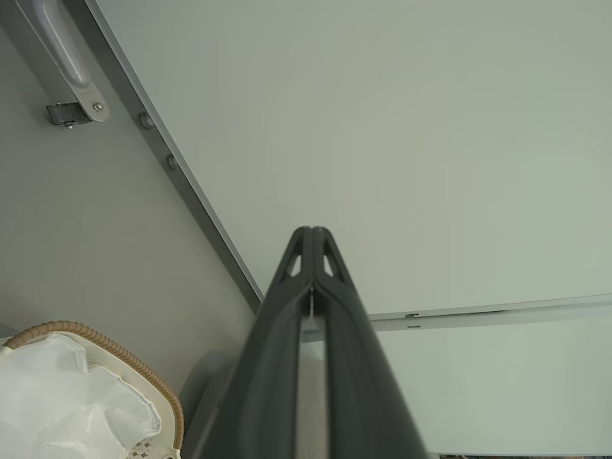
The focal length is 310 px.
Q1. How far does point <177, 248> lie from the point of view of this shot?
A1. 0.706 m

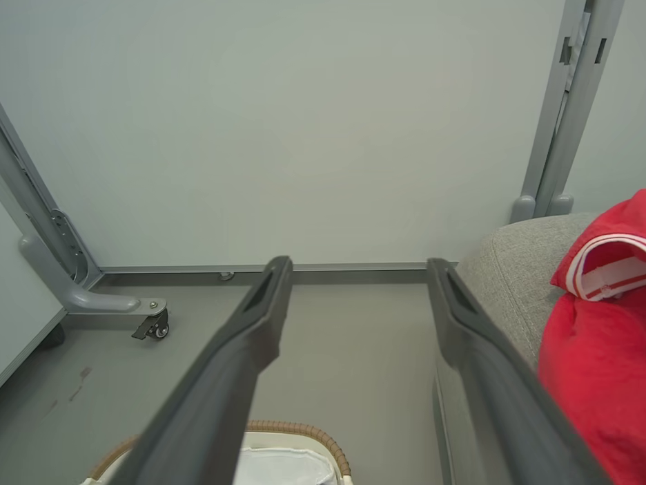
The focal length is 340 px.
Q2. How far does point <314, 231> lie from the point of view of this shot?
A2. 0.703 m

